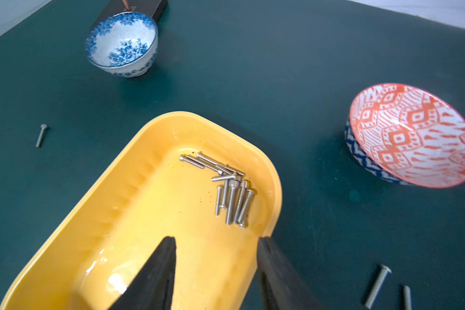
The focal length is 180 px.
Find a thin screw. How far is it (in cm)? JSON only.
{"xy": [43, 125], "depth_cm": 29.8}
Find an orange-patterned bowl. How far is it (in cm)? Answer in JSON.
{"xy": [408, 129], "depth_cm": 23.3}
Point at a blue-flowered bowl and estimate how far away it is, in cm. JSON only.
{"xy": [122, 39], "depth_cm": 33.1}
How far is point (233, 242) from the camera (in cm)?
21.0
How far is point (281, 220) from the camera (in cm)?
21.8
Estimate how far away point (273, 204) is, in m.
0.167
